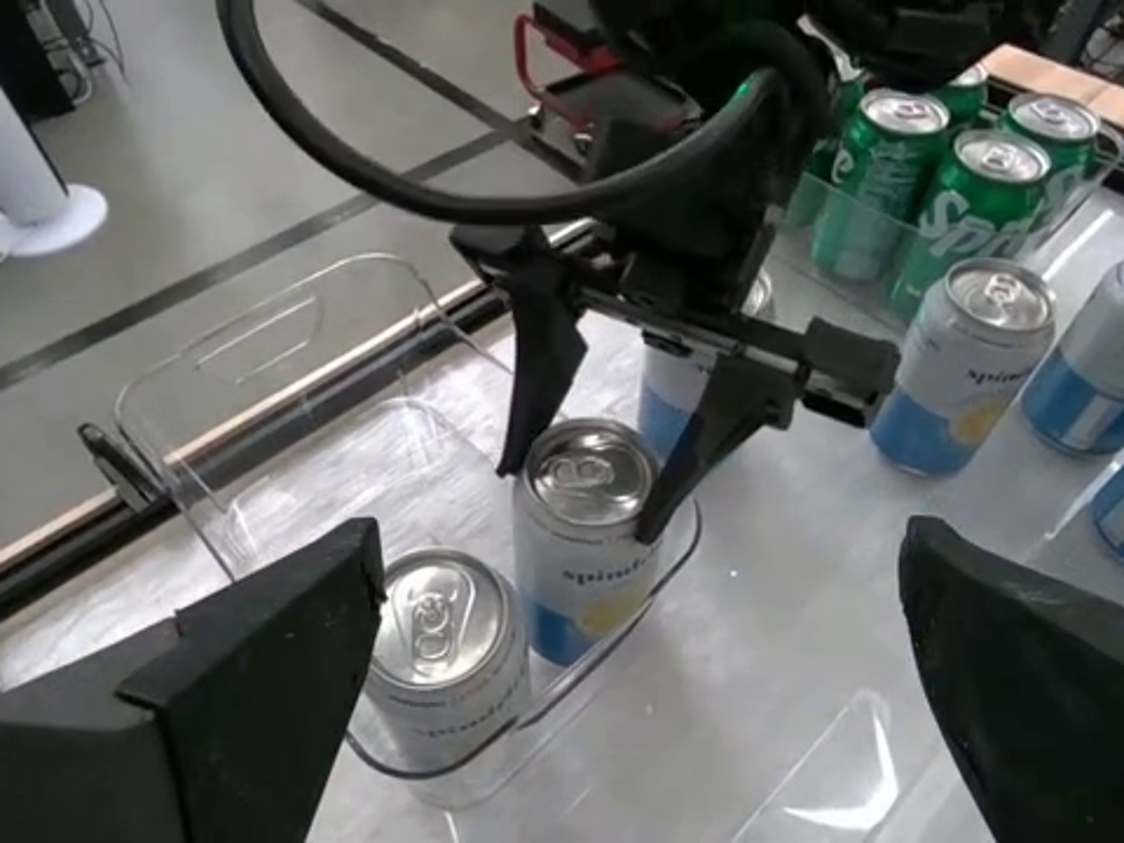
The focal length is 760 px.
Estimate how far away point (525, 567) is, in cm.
31.8
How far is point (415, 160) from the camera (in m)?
2.282
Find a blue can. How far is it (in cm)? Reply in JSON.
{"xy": [586, 544], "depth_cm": 29.4}
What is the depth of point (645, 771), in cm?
36.6
